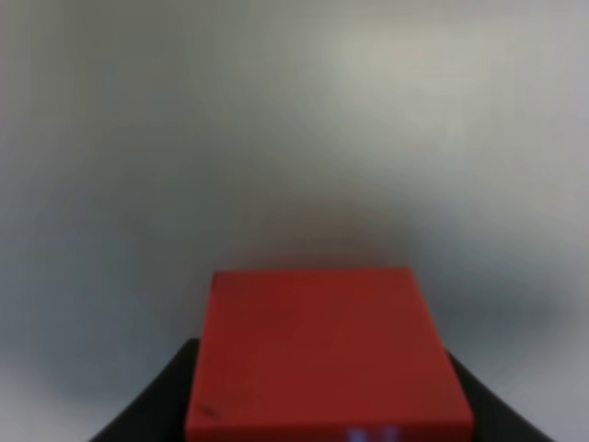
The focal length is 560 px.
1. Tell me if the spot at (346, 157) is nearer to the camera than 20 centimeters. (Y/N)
Y.
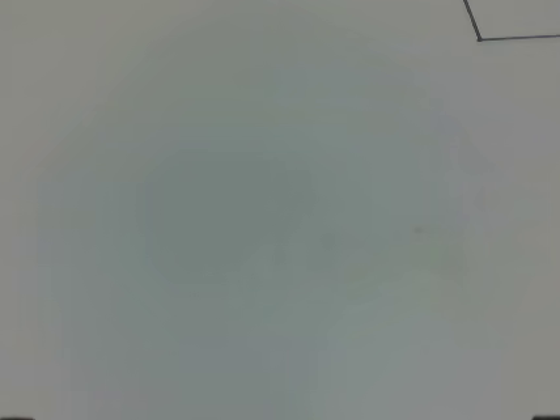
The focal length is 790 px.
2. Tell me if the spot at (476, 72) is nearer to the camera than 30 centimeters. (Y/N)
N.
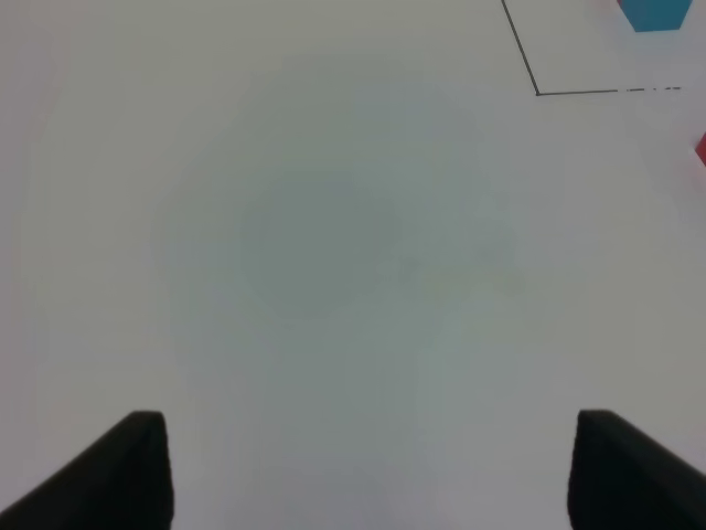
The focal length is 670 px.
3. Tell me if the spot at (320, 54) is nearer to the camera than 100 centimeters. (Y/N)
Y.
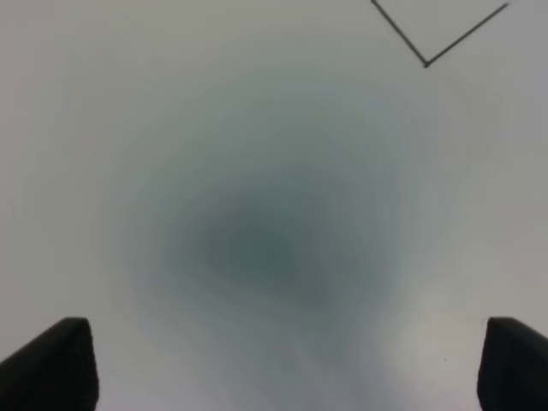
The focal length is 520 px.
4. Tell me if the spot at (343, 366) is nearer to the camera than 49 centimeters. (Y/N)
Y.
